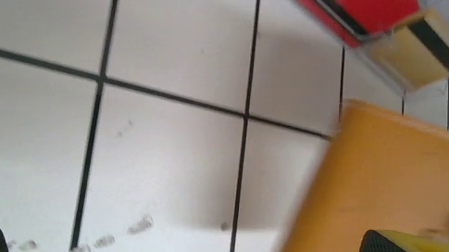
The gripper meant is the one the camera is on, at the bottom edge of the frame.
Which way must you shift to be aligned with the orange cover at (394,171): left or right?
Answer: I'd say right.
How far must I push the gripper forward so the fingertips line up with the orange cover at (394,171) in mm? Roughly is fine.
Answer: About 61 millimeters, forward only.
